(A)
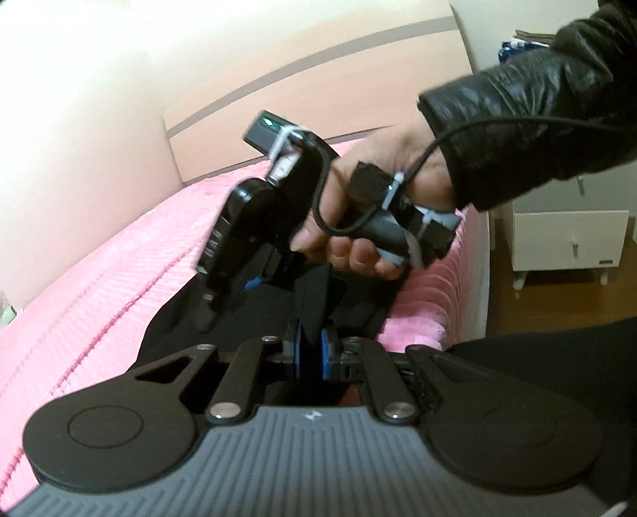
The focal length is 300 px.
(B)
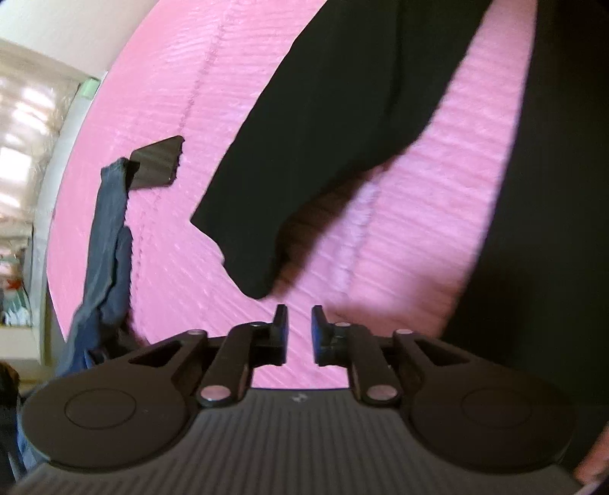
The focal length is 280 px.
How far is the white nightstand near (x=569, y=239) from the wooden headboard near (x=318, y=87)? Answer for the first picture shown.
102.8 cm

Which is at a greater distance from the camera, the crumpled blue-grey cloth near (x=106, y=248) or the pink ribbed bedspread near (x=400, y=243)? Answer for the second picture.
the crumpled blue-grey cloth

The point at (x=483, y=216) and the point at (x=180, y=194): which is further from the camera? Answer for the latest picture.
the point at (x=180, y=194)

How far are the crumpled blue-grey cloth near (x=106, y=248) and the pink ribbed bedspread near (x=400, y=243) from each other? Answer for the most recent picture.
49.0 cm

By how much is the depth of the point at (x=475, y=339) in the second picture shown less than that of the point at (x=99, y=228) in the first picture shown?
104.3 cm

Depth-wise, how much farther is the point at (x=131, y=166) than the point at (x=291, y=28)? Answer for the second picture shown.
15.1 cm

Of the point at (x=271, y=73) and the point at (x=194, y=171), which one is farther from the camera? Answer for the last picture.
the point at (x=194, y=171)

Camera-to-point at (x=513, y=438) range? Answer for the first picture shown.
4.5 cm

